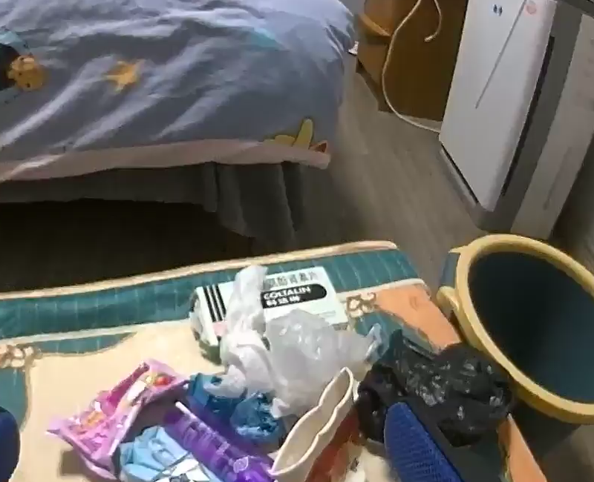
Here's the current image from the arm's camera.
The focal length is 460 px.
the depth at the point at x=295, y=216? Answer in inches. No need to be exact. 30 inches
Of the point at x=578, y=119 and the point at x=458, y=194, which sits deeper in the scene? The point at x=458, y=194
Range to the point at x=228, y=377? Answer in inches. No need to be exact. 12 inches
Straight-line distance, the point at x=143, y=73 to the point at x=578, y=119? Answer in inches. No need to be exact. 35 inches
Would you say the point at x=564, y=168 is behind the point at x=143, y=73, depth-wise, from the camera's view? Yes
